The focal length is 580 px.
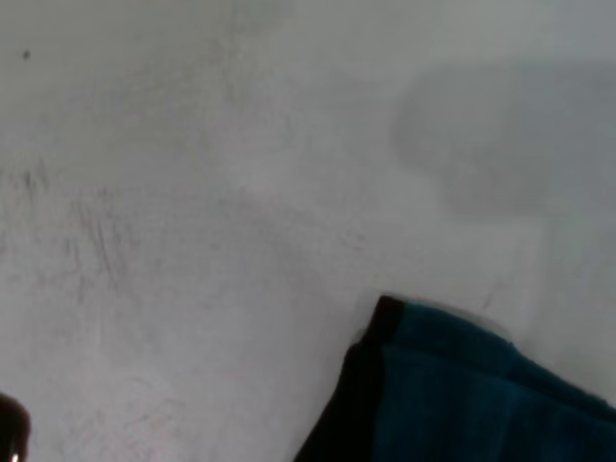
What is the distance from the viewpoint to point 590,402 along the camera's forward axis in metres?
0.195

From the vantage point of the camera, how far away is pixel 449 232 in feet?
0.654

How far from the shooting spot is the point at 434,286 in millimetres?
198

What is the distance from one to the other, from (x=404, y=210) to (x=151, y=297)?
3.55 inches

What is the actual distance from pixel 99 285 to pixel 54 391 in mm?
37

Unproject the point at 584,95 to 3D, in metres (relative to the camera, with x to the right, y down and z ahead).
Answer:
(0.093, -0.047, 0.203)

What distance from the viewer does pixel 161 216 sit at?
196mm

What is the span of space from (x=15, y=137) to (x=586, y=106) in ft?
0.639

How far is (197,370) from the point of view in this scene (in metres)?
0.195

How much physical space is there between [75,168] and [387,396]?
12.8 centimetres

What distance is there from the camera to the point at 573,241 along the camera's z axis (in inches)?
7.87

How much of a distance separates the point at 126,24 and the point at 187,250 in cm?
7.9

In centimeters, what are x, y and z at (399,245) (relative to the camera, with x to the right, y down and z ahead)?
(2.9, 0.5, 19.9)

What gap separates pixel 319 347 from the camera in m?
0.197

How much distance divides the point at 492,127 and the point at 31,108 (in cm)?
15.7

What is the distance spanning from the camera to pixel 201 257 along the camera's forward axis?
0.643 ft

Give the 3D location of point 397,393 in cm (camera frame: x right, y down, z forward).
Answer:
(2.7, 5.3, 19.3)

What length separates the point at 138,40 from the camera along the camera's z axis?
0.199m
